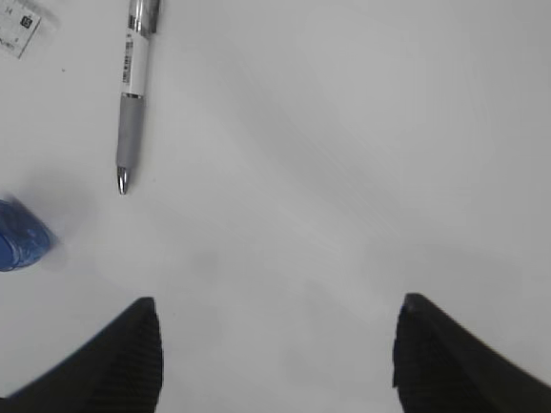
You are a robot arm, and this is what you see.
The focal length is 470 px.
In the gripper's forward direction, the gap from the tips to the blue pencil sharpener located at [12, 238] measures 12 centimeters.
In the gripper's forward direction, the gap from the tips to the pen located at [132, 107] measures 16 centimeters.
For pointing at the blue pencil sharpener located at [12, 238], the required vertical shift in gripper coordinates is down.
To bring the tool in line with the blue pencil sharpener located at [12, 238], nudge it left.
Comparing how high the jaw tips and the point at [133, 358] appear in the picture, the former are higher.
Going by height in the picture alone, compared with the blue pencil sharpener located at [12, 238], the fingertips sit lower.
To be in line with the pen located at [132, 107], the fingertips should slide 7 centimeters left.
